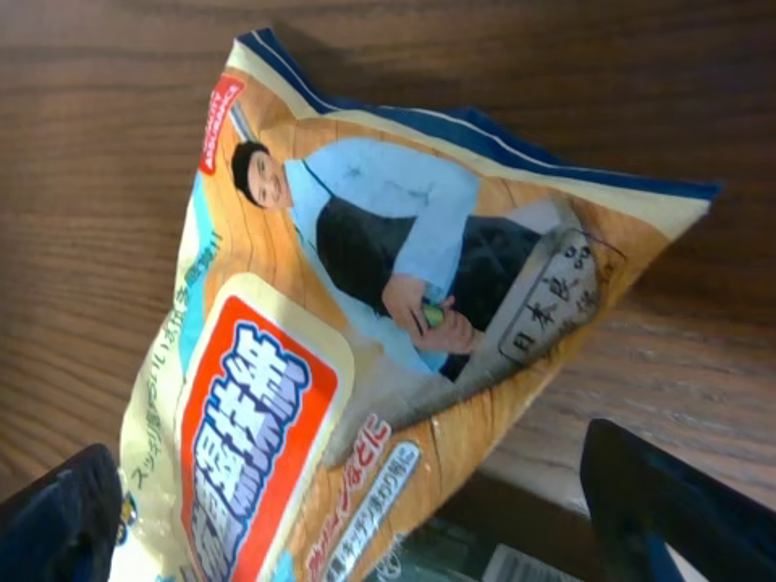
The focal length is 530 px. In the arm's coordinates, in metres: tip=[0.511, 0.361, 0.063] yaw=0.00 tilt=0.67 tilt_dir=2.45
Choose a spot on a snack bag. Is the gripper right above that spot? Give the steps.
Snack bag: at (411, 257)
Where the gripper would land: (379, 454)
Gap right in the image ≈ 0.006 m
Gap up in the image ≈ 0.040 m
Image right, in the arm's axes = (cos(yaw), sin(yaw)) = (cos(0.00), sin(0.00)) = (1.000, 0.000)
Image up, in the arm's axes = (-sin(yaw), cos(yaw)) = (0.000, 1.000)
Move = gap right × image right + gap up × image up = 0.006 × (1.000, 0.000) + 0.040 × (0.000, 1.000) = (0.006, 0.040) m
Goal = tip + move = (0.511, 0.361) + (0.006, 0.040) = (0.517, 0.401) m
Length of the move = √(0.006² + 0.040²) = 0.040 m
Lined up (within 0.02 m)? 0.040 ≥ 0.02, so no
